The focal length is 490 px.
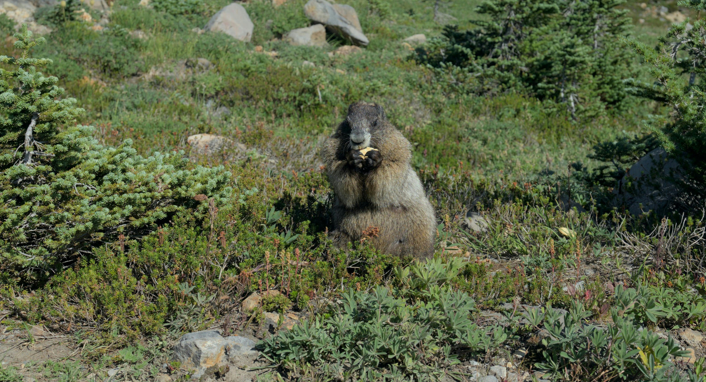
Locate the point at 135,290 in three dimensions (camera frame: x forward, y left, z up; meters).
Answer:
(4.46, 1.96, -0.90)

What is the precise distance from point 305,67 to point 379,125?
28.2ft

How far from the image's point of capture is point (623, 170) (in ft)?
23.5

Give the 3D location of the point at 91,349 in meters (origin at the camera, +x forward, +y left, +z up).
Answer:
(3.82, 2.01, -1.21)

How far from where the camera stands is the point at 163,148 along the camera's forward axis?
787 cm

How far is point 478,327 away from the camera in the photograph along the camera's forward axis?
3901mm

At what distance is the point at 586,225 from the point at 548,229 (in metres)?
0.47

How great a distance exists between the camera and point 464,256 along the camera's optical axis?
569 cm

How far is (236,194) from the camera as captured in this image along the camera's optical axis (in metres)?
5.79

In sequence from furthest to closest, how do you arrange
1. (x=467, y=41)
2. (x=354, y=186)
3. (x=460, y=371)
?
(x=467, y=41) → (x=354, y=186) → (x=460, y=371)

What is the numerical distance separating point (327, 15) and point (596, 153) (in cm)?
1345

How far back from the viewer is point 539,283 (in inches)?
182

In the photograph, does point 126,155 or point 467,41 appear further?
point 467,41

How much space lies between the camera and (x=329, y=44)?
1813cm

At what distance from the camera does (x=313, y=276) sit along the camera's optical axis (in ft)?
15.4

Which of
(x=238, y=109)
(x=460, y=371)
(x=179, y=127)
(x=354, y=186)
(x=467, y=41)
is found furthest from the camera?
(x=467, y=41)

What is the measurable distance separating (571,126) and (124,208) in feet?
31.1

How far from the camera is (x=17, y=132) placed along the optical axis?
4375 mm

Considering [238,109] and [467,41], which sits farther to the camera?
[467,41]

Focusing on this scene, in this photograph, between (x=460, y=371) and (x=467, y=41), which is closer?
(x=460, y=371)

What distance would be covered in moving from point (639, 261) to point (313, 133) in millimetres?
6331

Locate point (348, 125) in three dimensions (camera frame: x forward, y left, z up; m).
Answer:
(5.10, 0.05, 0.67)

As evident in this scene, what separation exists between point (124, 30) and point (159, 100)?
4.24 metres
